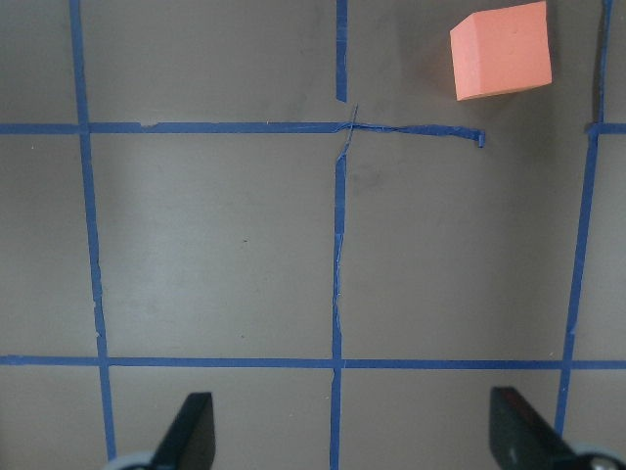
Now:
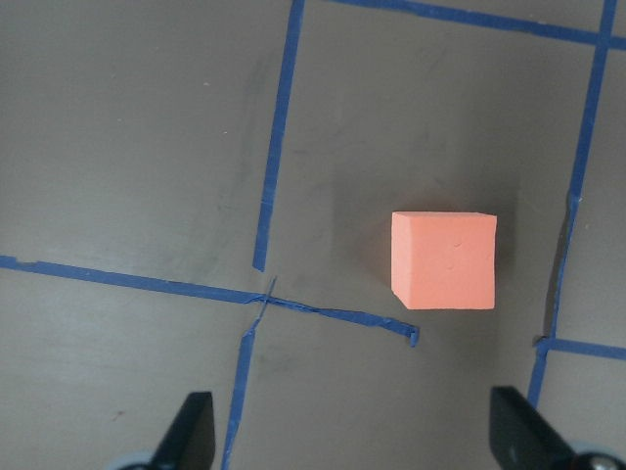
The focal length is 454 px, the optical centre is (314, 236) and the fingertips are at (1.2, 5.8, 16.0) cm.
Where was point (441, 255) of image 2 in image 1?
[502, 42]
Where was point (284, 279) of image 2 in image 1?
[364, 106]
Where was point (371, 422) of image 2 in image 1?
[453, 218]
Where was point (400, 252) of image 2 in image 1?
[464, 55]
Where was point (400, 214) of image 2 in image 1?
[458, 26]
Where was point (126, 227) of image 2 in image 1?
[226, 82]
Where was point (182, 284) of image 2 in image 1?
[280, 124]
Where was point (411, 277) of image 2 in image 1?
[479, 66]
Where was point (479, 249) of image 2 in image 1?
[534, 32]
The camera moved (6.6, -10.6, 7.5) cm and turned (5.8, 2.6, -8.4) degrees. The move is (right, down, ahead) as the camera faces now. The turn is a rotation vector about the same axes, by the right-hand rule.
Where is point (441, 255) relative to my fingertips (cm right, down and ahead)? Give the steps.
In image 1: (502, 42)
Lens distortion: small
With the camera's turn undone = (502, 42) rotated by (-5.8, -2.6, 8.4) degrees = (494, 123)
Disparity in y = 123 - 255 = -132 px
Pixels from centre = 123 - 236 = -113 px
Depth = (focal length · move down - pixels from centre · move ahead) / disparity = (454 · (-10.6) - (-113) · 7.5) / (-132) = (-4812.4 - (-847.5)) / (-132) = -3964.9 / (-132) = 30.0 cm
Right of the camera = (x - centre x) · depth / focal length = (441 - 314) · 30.0 / 454 = 8.4 cm
Down from the camera = (y - centre y) · depth / focal length = (255 - 236) · 30.0 / 454 = 1.3 cm
Offset = (right, down, depth) - fingertips = (8.4, 1.3, 30.0) - (1.2, 5.8, 16.0) = (7.2, -4.5, 14.0) cm
Would closing now pinch that exact spot? no
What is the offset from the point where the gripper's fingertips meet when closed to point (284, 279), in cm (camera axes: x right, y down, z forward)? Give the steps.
In image 1: (364, 106)
Lens distortion: small
With the camera's turn undone = (364, 106) rotated by (-5.8, -2.6, 8.4) degrees = (357, 162)
Disparity in y = 162 - 279 = -117 px
Pixels from centre = 162 - 236 = -74 px
Depth = (focal length · move down - pixels from centre · move ahead) / disparity = (454 · (-10.6) - (-74) · 7.5) / (-117) = (-4812.4 - (-555)) / (-117) = -4257.4 / (-117) = 36.4 cm
Right of the camera = (x - centre x) · depth / focal length = (284 - 314) · 36.4 / 454 = -2.4 cm
Down from the camera = (y - centre y) · depth / focal length = (279 - 236) · 36.4 / 454 = 3.4 cm
Offset = (right, down, depth) - fingertips = (-2.4, 3.4, 36.4) - (1.2, 5.8, 16.0) = (-3.6, -2.4, 20.4) cm
Would closing now pinch that exact spot? no
